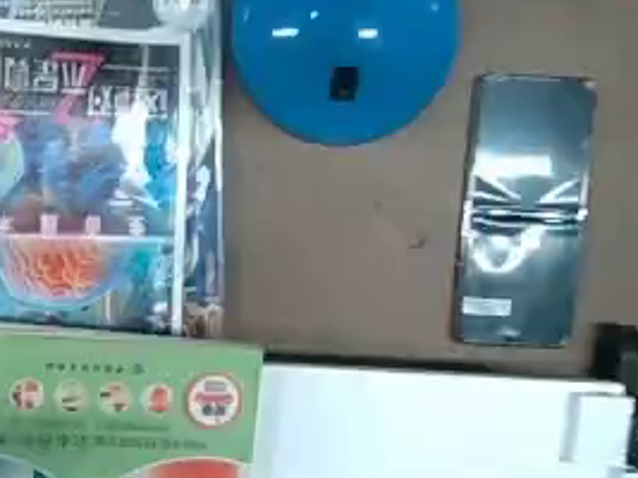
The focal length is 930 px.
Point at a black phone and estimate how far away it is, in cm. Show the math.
Location: (531, 209)
Opposite edges: (512, 346), (535, 75)
Size in the image = sqrt((535 - 512)^2 + (346 - 75)^2) = 272 px
Actual size ≈ 16.8 cm
Distance from the camera = focal length * actual size / size in the image = 930 * 16.8 / 272 = 57.4 cm
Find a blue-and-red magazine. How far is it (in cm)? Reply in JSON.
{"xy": [56, 142], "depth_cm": 55.0}
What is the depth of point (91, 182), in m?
0.561
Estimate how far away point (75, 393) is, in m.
0.446
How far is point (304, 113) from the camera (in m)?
0.564
